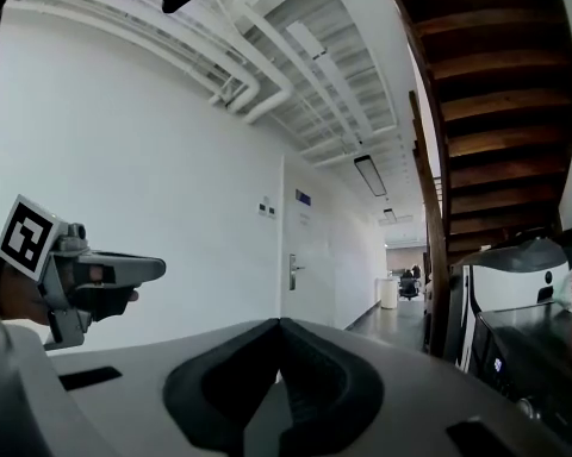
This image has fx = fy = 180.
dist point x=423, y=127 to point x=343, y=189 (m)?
Straight line: 1.88 m.
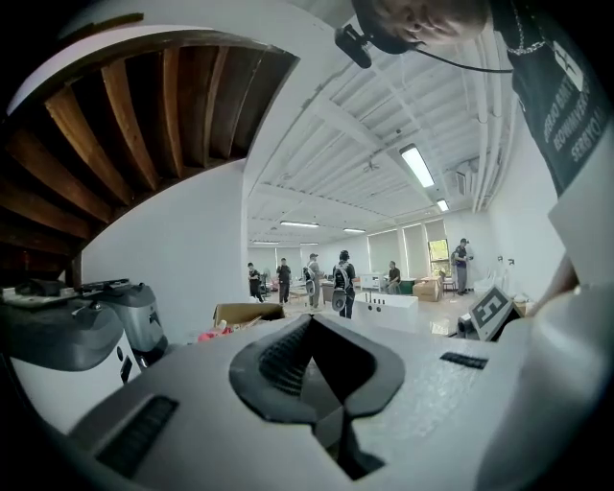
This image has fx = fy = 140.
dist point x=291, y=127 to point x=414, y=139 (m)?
Straight line: 1.51 m.
